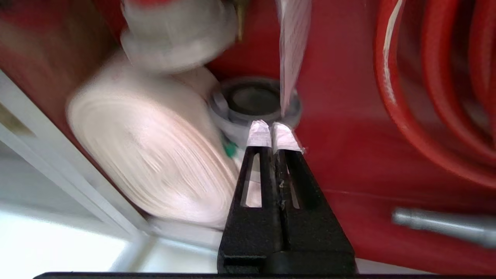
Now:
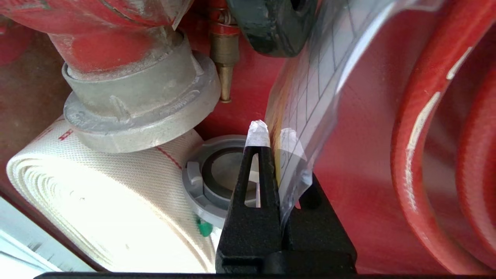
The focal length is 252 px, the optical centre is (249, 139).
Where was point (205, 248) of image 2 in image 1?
[231, 168]
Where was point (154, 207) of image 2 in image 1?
[190, 127]
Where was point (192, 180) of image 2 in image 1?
[219, 103]
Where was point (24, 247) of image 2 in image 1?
[81, 176]
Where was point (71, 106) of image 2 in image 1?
[129, 38]
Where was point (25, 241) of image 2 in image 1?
[82, 172]
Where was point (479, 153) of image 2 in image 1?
[433, 45]
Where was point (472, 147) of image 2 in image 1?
[428, 41]
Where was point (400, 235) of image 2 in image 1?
[388, 156]
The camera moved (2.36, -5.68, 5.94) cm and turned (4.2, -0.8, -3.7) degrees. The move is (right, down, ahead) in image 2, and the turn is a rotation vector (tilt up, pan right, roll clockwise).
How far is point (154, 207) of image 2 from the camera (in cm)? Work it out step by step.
In image 1: (190, 127)
Lens distortion: small
Corrected for the turn = (190, 127) rotated by (-4.2, 0.8, 3.7) degrees = (194, 142)
Shift in y = 142 - 207 = -65 px
Pixels from centre = 142 - 139 = 3 px
Depth = (focal length × move down - pixels from centre × move ahead) / shift = (252 × (-5.68) - 3 × 5.94) / (-65) = (-1431.36 - 17.82) / (-65) = -1449.18 / (-65) = 22.3 cm
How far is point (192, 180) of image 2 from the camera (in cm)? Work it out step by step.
In image 1: (219, 103)
Lens distortion: small
Corrected for the turn = (219, 103) rotated by (-4.2, 0.8, 3.7) degrees = (225, 120)
Shift in y = 120 - 180 = -60 px
Pixels from centre = 120 - 139 = -19 px
Depth = (focal length × move down - pixels from centre × move ahead) / shift = (252 × (-5.68) - (-19) × 5.94) / (-60) = (-1431.36 - (-112.86)) / (-60) = -1318.5 / (-60) = 22.0 cm
